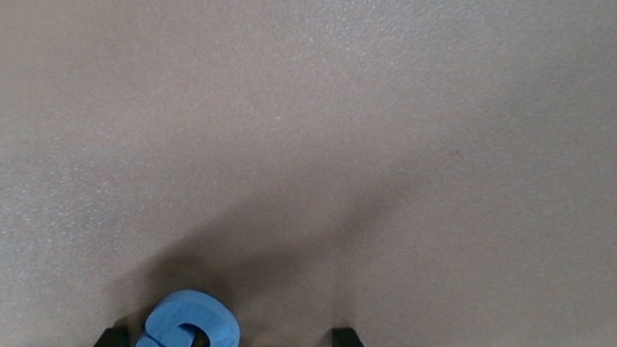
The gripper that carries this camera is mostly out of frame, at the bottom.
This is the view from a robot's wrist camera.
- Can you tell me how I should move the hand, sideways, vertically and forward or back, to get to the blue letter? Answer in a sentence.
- That's 13 mm left, 9 mm up and 17 mm back.
